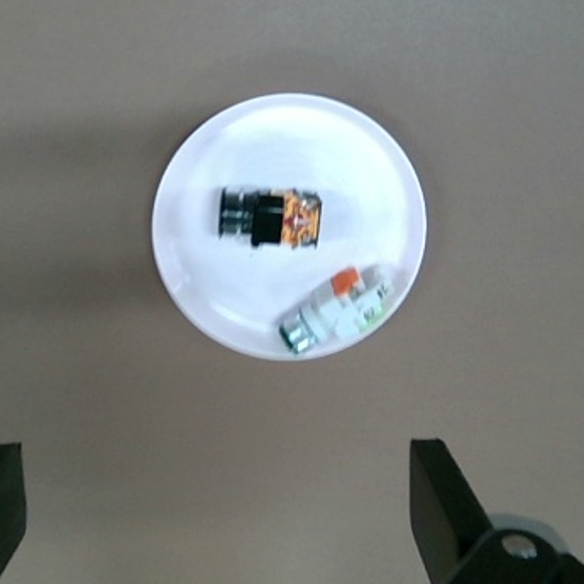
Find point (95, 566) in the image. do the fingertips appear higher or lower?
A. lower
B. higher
B
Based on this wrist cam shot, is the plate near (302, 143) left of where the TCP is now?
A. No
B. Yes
A
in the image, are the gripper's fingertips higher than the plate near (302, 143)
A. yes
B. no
B
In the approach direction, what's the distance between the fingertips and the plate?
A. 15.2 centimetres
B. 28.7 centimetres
B
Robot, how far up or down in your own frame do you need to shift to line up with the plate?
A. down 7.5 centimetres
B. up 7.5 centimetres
B
